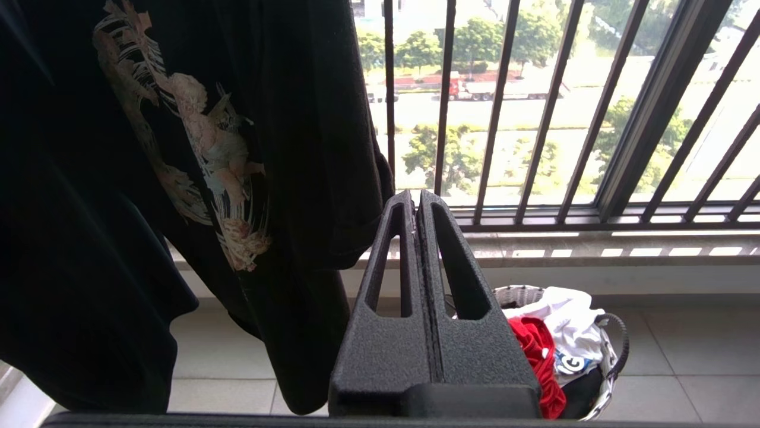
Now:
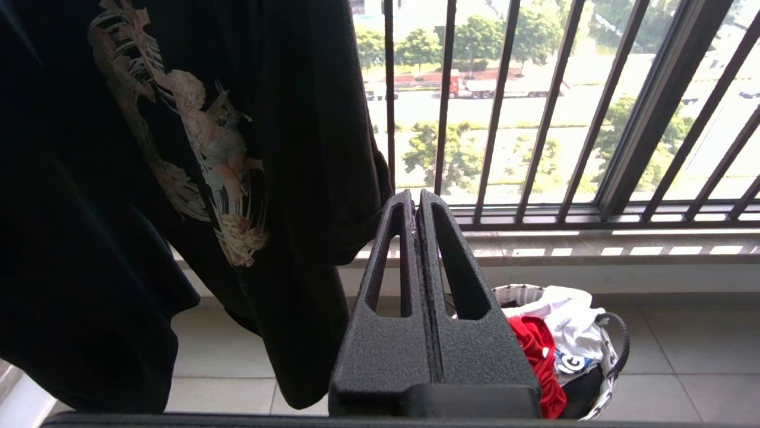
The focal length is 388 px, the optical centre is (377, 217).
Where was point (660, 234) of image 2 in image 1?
[660, 235]
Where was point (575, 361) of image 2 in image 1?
[574, 362]
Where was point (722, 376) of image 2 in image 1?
[722, 377]
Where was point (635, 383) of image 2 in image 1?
[634, 384]
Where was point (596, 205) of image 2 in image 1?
[596, 206]
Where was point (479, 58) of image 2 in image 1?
[479, 60]
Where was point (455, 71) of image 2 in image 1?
[454, 73]
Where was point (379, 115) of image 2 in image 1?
[379, 117]
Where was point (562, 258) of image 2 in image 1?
[562, 260]
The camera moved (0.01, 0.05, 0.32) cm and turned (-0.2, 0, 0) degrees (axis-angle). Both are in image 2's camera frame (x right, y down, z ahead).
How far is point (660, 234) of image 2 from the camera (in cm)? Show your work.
In image 1: (660, 235)
Lens distortion: small
Corrected for the turn = (660, 235) rotated by (0.2, 0, 0) degrees = (660, 234)
Shift in x = 660 - 660 = 0 px, too small to triangulate
Depth ~ 115.9 cm
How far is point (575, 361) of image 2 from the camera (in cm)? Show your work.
In image 1: (574, 362)
Lens distortion: small
Corrected for the turn = (574, 362) rotated by (0.2, 0, 0) degrees = (574, 360)
Shift in x = 574 - 575 = -1 px, too small to triangulate
Depth ~ 82.6 cm
